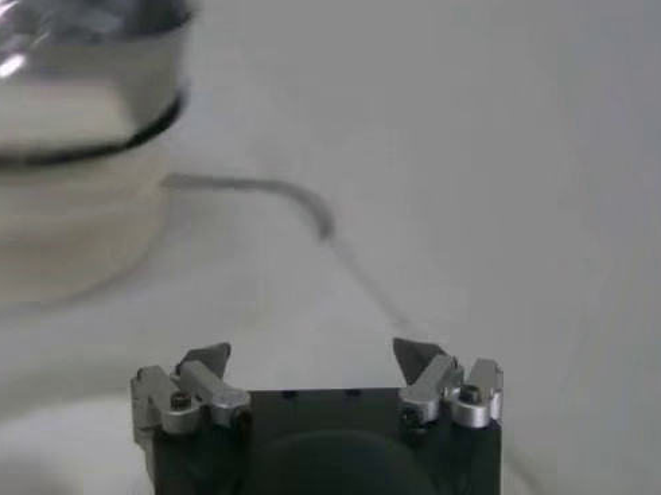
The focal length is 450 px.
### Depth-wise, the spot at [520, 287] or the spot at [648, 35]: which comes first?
the spot at [648, 35]

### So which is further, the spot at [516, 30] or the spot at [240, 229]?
the spot at [240, 229]

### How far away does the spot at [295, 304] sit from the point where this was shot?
44.1 centimetres

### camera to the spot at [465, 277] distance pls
45.2 centimetres

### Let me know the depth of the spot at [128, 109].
28.0 centimetres

